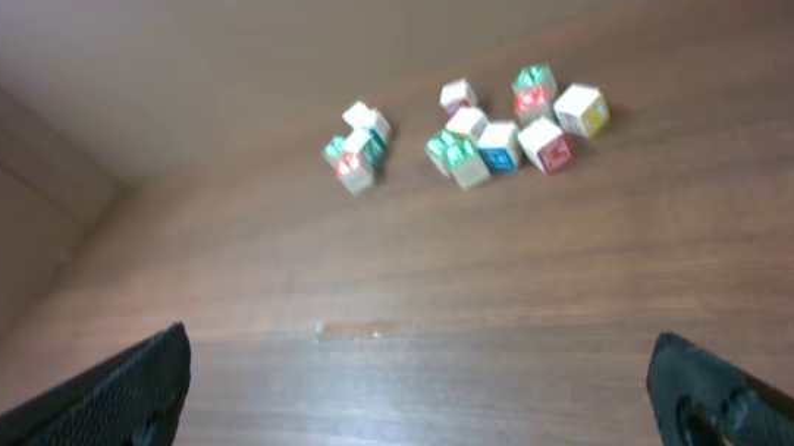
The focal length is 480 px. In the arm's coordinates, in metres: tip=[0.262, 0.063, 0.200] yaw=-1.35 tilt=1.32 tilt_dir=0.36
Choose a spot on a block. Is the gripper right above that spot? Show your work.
Block: at (546, 144)
Going straight down, the gripper lands: below the image
Error right in the image ~ 0.022 m
Error up in the image ~ 0.269 m
Image right, in the arm's axes = (cos(yaw), sin(yaw)) = (cos(-1.35), sin(-1.35)) = (0.219, -0.976)
Image up, in the arm's axes = (-sin(yaw), cos(yaw)) = (0.976, 0.219)
Move = error right * image right + error up * image up = 0.022 * (0.219, -0.976) + 0.269 * (0.976, 0.219) = (0.267, 0.037) m
New position = tip + move = (0.262, 0.063) + (0.267, 0.037) = (0.529, 0.100) m
Length of the move = sqrt(0.267**2 + 0.037**2) = 0.270 m
Lined up (within 0.02 m)? 0.270 >= 0.02, so no
